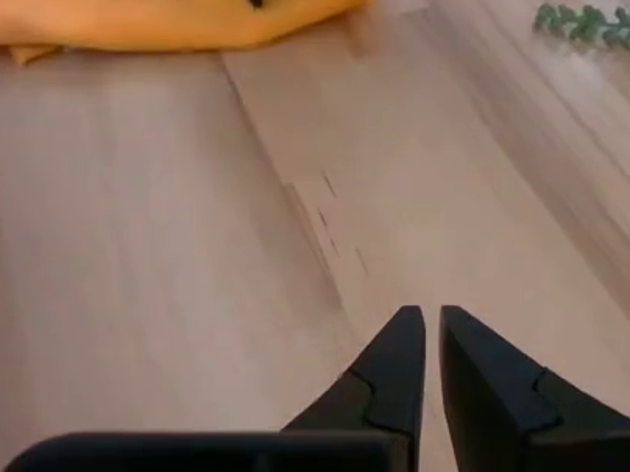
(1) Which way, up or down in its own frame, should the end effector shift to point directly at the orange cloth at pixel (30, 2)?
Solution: up
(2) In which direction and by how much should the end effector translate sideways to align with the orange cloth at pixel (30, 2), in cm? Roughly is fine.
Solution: 21 cm left
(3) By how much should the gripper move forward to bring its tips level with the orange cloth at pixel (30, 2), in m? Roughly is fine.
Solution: 0.20 m
